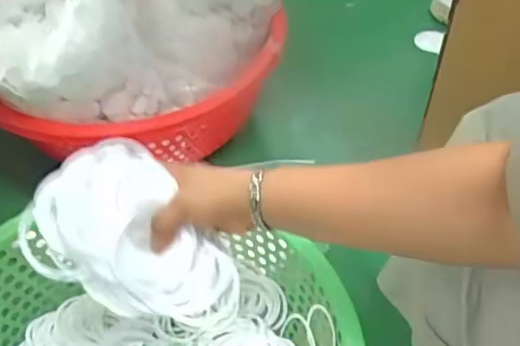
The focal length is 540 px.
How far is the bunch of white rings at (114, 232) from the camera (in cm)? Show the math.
Opposite edges: (72, 155), (208, 324)
Physical size ≈ 17.9 cm
Size in pixels = √((208 - 72)² + (324 - 155)²) = 217 px
Distance from the camera = focal length × physical size / size in pixels = 540 × 17.9 / 217 = 44.5 cm
